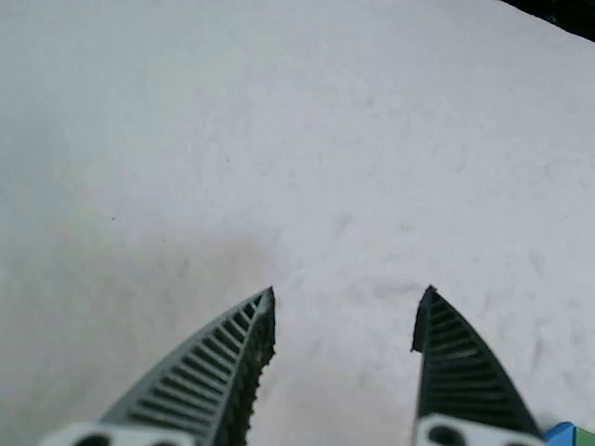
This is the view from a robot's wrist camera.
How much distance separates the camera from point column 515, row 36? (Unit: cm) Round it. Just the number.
29
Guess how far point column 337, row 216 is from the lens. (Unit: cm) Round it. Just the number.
21
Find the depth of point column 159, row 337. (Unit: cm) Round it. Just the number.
17
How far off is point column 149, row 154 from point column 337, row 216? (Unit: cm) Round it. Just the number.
10
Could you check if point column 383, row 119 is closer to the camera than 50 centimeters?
yes
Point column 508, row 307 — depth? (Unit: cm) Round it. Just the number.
20
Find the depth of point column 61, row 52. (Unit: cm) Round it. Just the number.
22
